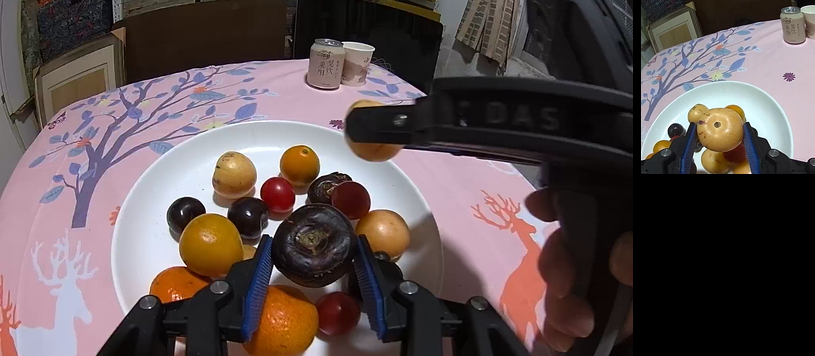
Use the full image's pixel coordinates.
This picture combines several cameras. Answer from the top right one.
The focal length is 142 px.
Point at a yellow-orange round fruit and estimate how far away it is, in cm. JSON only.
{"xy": [719, 132], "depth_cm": 10.9}
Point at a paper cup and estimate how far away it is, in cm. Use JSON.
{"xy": [814, 22], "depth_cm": 27.1}
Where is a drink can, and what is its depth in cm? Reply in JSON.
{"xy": [792, 24], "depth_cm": 29.0}
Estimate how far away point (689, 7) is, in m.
1.103
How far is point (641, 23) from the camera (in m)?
1.334
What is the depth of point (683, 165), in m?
0.070
